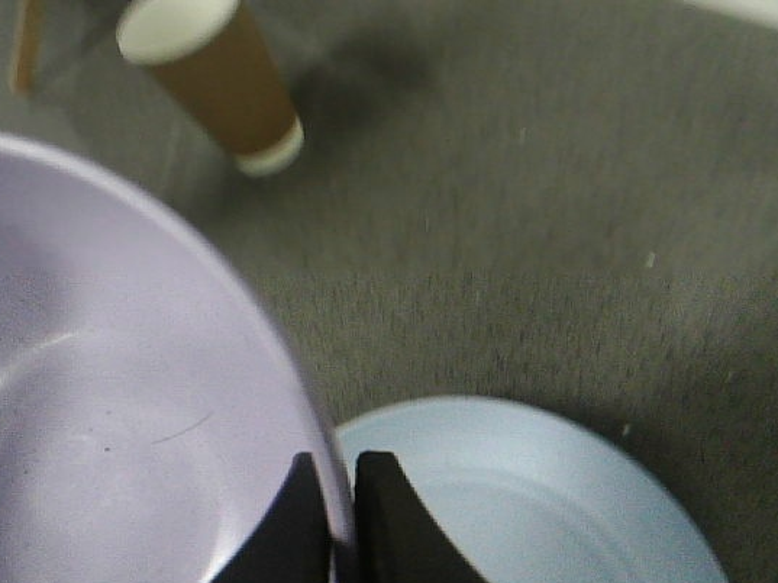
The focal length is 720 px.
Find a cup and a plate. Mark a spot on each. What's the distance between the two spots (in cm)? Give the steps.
Cup: pixel (233, 68), depth ≈ 43.5 cm
Plate: pixel (555, 515), depth ≈ 29.0 cm
Gap in the image plane ≈ 27.7 cm
Depth gap = 43.5 - 29.0 = 14.5 cm
Total distance = sqrt(gap in the image plane^2 + depth gap^2) = sqrt(27.7^2 + 14.5^2) = 31.3 cm
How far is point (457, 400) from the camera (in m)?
0.317
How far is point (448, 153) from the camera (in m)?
0.436
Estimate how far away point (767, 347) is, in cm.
31.3
